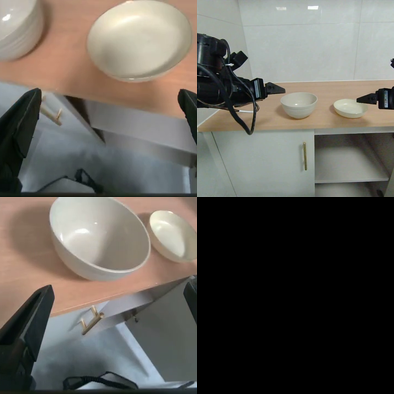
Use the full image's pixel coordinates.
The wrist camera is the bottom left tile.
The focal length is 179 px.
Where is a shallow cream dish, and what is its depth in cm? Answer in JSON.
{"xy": [175, 236], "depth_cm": 43.2}
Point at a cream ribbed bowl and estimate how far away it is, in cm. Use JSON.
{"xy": [96, 241], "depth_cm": 30.6}
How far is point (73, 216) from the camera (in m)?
0.272
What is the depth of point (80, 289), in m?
0.268
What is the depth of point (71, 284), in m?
0.264
